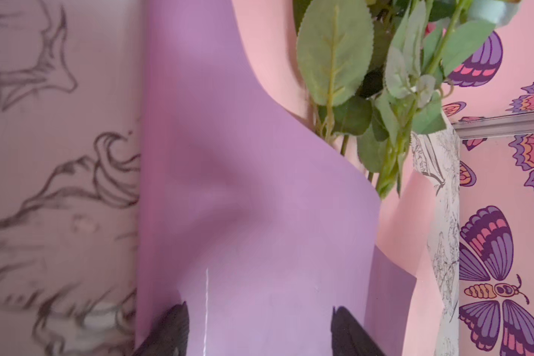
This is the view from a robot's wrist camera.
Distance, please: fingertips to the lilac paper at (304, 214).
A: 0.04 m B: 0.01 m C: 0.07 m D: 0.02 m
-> C
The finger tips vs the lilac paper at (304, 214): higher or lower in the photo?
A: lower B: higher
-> A
